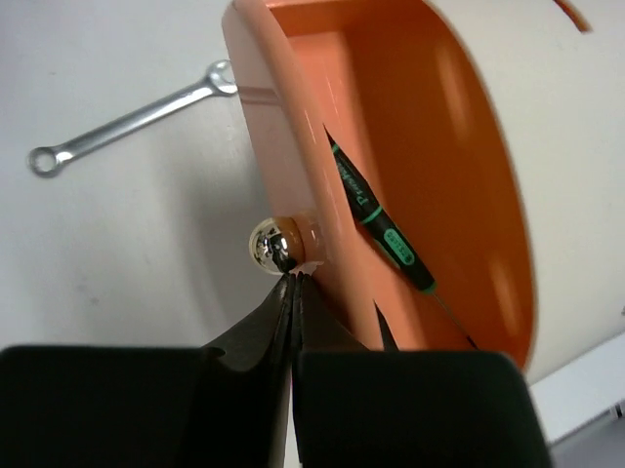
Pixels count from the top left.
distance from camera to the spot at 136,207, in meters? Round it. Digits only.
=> 0.33
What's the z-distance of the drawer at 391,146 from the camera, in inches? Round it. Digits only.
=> 7
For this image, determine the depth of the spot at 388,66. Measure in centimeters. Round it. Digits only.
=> 18
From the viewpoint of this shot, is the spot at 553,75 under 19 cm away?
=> yes
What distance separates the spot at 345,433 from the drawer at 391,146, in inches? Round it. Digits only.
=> 7
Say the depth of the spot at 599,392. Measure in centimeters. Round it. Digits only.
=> 47
